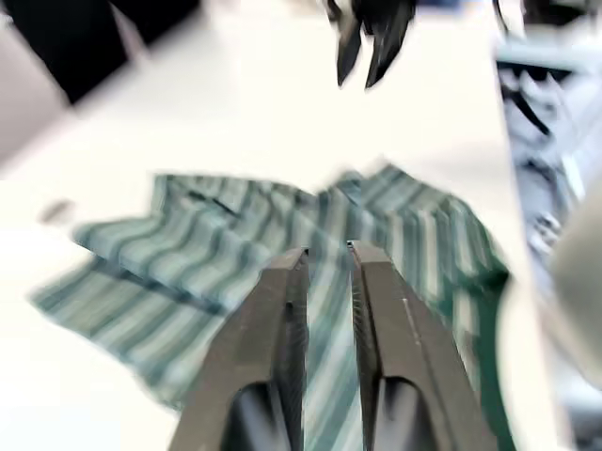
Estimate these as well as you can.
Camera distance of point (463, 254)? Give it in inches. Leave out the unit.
11.7
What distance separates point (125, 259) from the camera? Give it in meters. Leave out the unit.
0.302
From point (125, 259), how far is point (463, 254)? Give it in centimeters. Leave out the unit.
35.5
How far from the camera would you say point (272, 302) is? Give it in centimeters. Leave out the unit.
6.7
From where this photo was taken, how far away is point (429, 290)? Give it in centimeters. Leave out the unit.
27.3
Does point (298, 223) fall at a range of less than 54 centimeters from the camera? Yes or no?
Yes
